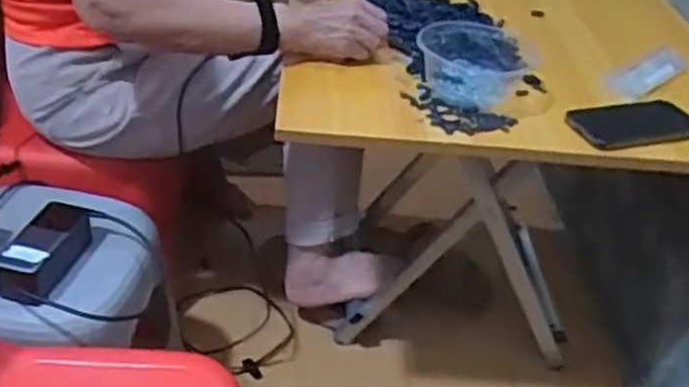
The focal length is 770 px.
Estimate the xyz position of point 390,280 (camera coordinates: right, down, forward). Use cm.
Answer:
(7.0, 13.4, 118.7)

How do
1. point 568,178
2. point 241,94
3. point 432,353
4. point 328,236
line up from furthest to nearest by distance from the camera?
point 568,178
point 432,353
point 328,236
point 241,94

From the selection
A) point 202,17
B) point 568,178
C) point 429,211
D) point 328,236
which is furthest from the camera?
point 568,178

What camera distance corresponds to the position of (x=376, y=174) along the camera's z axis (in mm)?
1338

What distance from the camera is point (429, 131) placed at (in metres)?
0.846

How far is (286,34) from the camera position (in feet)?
3.137

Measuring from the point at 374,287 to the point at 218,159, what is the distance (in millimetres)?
503

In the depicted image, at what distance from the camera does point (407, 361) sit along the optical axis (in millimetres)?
1255

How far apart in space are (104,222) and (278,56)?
0.999 ft

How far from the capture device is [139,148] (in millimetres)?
1058

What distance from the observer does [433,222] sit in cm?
153.7

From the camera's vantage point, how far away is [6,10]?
1002 millimetres

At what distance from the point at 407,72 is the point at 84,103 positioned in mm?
427

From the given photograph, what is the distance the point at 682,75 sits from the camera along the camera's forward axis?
102.4 centimetres

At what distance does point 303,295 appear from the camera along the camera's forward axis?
47.59 inches

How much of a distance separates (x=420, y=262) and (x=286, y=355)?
0.839 feet

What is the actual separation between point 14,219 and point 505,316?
2.745 feet

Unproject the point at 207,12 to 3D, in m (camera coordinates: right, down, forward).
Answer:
(-0.161, -0.214, 0.905)

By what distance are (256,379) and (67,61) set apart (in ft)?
1.774

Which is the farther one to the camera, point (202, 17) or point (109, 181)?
point (109, 181)

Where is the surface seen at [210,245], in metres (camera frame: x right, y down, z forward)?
(-0.269, 0.105, 1.532)

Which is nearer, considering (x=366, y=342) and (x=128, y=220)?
(x=128, y=220)

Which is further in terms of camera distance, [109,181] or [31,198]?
[109,181]
